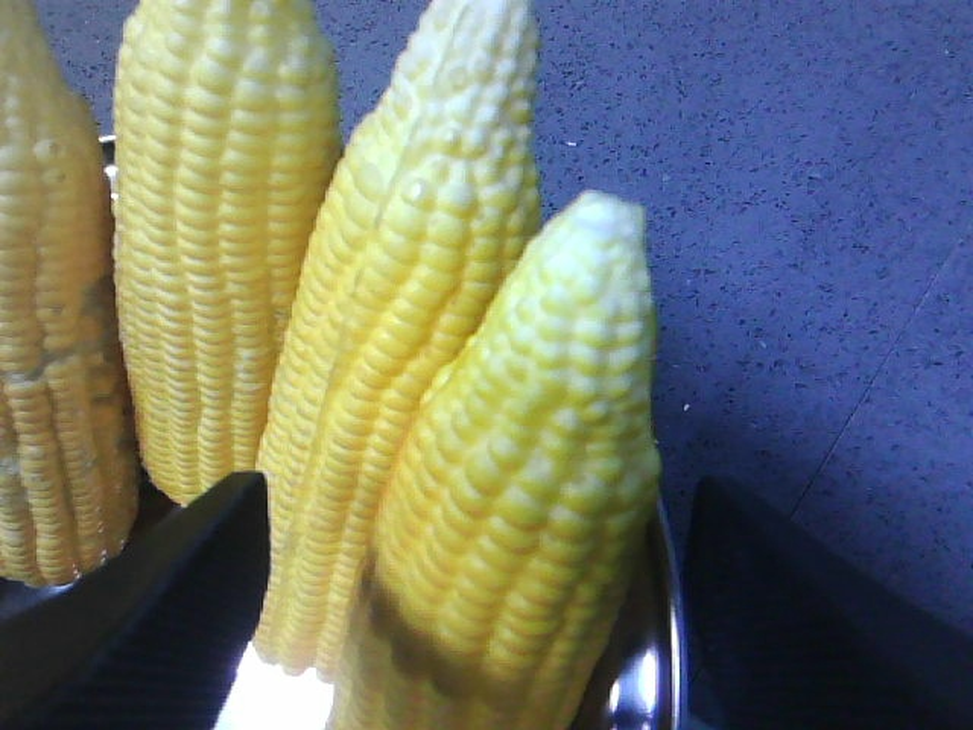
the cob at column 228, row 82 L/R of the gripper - left
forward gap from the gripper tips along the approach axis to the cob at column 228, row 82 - 4 centimetres
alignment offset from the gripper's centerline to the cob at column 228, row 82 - left: 4 centimetres, then up: 7 centimetres
